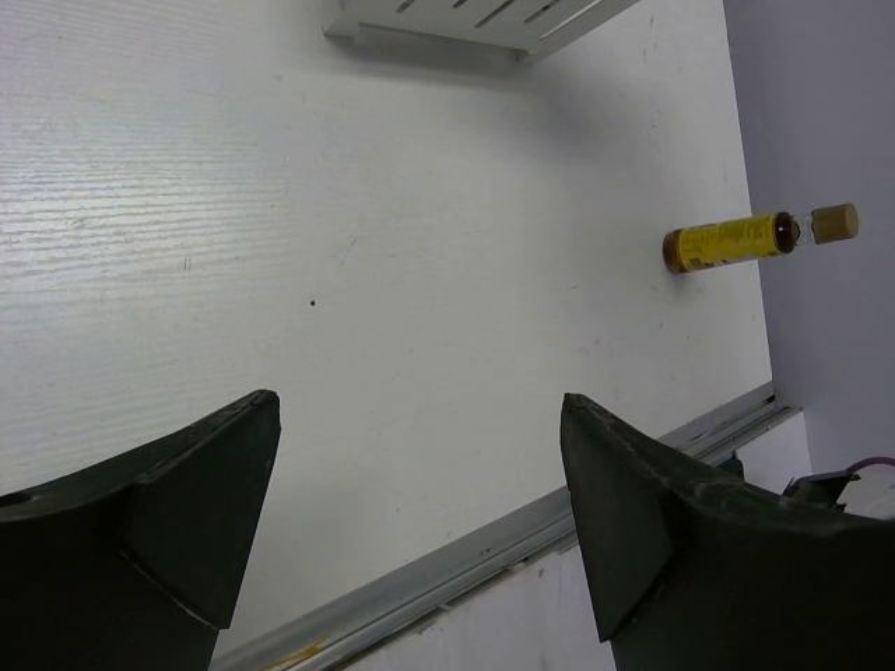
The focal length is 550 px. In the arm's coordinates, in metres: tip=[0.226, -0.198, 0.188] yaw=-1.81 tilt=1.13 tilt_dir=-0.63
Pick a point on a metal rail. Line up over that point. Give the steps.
Metal rail: pixel (560, 538)
Going straight down, the gripper lands at: (221, 400)
Gap right in the picture ≈ 0.263 m
Gap up in the picture ≈ -0.109 m
Picture right, in the arm's axes = (cos(yaw), sin(yaw)) = (cos(-1.81), sin(-1.81)) = (-0.237, -0.972)
Picture up, in the arm's axes = (-sin(yaw), cos(yaw)) = (0.972, -0.237)
Move = gap right × picture right + gap up × picture up = 0.263 × (-0.237, -0.972) + (-0.109) × (0.972, -0.237) = (-0.168, -0.230) m
New position = tip + move = (0.226, -0.198) + (-0.168, -0.230) = (0.058, -0.428) m
Distance to move = √((-0.168)² + (-0.230)²) = 0.285 m
Lined up to begin with (within 0.02 m)? 0.285 ≥ 0.02, so no
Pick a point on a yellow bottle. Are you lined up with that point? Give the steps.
Yellow bottle: pixel (727, 241)
Going straight down, the gripper lands at: (221, 400)
Gap right in the picture ≈ 0.412 m
Gap up in the picture ≈ 0.143 m
Picture right, in the arm's axes = (cos(yaw), sin(yaw)) = (cos(-1.81), sin(-1.81)) = (-0.237, -0.972)
Picture up, in the arm's axes = (-sin(yaw), cos(yaw)) = (0.972, -0.237)
Move = gap right × picture right + gap up × picture up = 0.412 × (-0.237, -0.972) + 0.143 × (0.972, -0.237) = (0.041, -0.434) m
New position = tip + move = (0.226, -0.198) + (0.041, -0.434) = (0.267, -0.632) m
Distance to move = √(0.041² + (-0.434)²) = 0.436 m
Lined up (within 0.02 m)? 0.436 ≥ 0.02, so no
